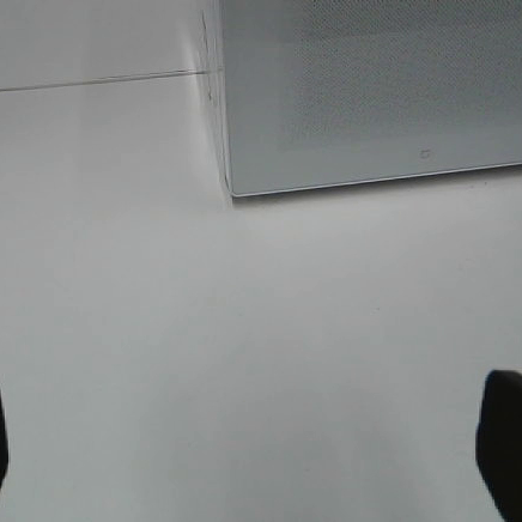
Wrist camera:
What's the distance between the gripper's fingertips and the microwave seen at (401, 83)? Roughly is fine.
36 cm in a straight line.
